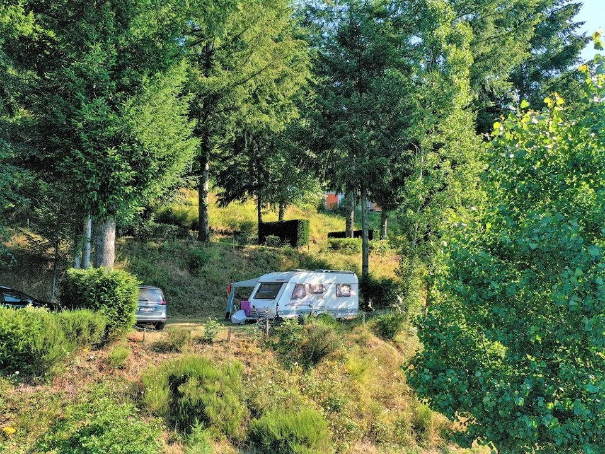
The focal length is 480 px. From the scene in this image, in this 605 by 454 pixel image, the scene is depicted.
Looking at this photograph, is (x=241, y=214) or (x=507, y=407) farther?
(x=241, y=214)

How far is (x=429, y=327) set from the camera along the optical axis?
884 cm

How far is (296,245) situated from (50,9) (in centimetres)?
1714

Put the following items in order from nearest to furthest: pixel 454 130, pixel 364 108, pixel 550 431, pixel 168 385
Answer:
1. pixel 550 431
2. pixel 168 385
3. pixel 454 130
4. pixel 364 108

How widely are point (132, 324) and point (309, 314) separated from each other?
264 inches

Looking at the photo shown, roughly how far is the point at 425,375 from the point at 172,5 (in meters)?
13.4

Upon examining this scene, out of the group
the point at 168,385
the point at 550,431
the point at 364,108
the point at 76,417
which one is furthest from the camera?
the point at 364,108

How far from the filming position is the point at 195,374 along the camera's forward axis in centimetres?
1147

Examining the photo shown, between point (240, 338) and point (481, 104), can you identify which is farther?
point (481, 104)

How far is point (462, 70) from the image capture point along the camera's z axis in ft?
62.5

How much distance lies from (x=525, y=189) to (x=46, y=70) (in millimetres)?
14723

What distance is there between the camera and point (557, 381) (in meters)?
7.22

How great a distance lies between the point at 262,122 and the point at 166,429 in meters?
17.0

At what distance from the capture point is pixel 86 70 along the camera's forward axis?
13.0 m

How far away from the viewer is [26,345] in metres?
10.1

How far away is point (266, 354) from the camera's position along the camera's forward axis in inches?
524

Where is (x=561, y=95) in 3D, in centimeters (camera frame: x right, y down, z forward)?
(1516, -768, 2791)

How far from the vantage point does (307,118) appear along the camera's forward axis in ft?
73.7

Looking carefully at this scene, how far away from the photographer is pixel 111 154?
42.8ft

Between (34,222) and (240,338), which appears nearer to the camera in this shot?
(240,338)

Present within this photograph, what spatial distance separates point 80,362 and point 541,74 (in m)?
31.1

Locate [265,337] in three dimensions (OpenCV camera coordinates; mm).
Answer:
(-1105, 3242, 14070)

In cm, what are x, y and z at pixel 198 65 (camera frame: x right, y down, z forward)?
(-500, -780, 2303)
